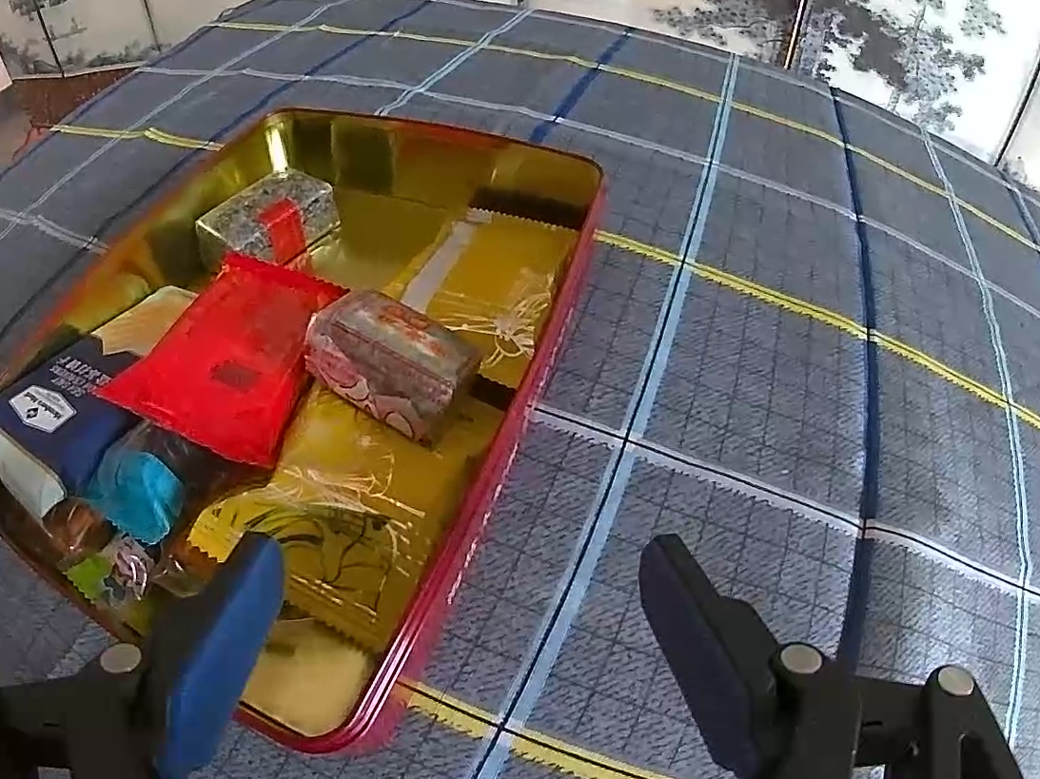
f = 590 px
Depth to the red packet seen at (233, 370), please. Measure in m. 0.177m.
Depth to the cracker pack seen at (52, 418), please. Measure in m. 0.162m.
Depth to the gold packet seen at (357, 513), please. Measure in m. 0.158m.
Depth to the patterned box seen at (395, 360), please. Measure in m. 0.172m.
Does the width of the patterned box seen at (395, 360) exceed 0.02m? Yes.
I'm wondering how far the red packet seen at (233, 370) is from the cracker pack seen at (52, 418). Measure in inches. 2.7in.
